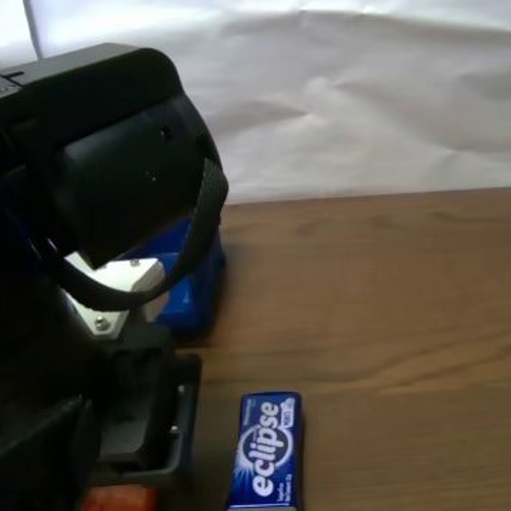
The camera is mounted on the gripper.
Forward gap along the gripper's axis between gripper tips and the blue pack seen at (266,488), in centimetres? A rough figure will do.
Estimated 8cm.
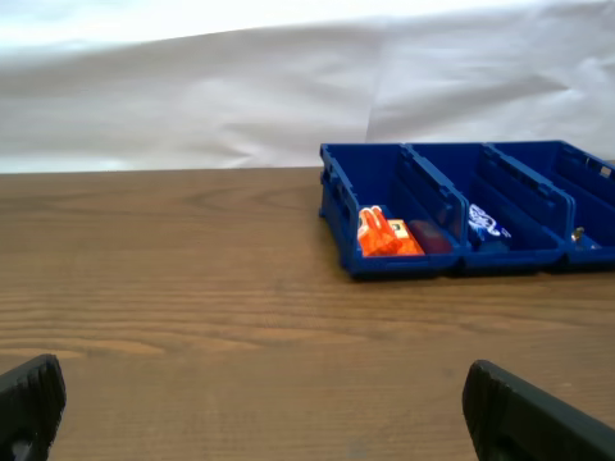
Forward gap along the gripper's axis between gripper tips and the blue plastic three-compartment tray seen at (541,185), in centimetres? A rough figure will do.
Estimated 31cm.
